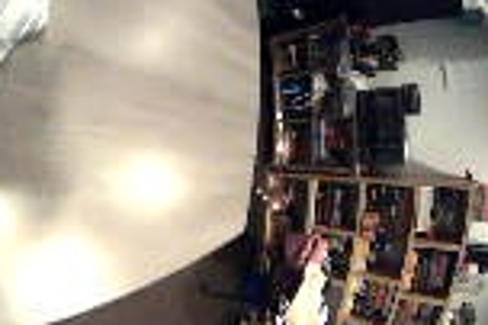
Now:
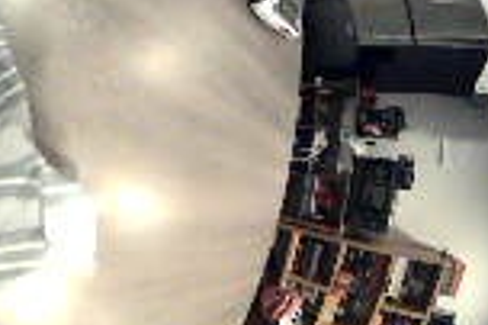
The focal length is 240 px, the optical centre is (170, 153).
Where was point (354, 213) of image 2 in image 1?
[368, 151]
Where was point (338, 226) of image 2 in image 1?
[354, 166]
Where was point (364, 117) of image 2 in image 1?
[358, 51]
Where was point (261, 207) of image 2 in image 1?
[231, 85]
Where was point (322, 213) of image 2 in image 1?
[335, 156]
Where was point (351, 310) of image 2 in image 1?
[383, 254]
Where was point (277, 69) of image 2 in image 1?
out of view
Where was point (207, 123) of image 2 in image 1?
out of view
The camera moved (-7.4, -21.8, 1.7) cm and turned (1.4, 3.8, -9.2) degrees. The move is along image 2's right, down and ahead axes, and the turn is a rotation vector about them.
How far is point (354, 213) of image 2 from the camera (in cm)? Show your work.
In image 1: (368, 151)
Lens distortion: too large to triangulate
Depth ≈ 154.8 cm
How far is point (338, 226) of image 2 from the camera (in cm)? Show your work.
In image 1: (354, 166)
Lens distortion: too large to triangulate
Depth ≈ 159.1 cm
